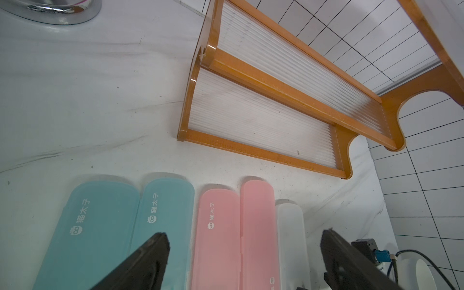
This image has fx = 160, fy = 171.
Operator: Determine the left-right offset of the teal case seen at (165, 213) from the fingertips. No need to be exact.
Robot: 11 cm left.
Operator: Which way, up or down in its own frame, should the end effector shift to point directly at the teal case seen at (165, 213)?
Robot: Down.
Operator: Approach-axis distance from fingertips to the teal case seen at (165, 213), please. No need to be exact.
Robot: Approx. 11 cm.
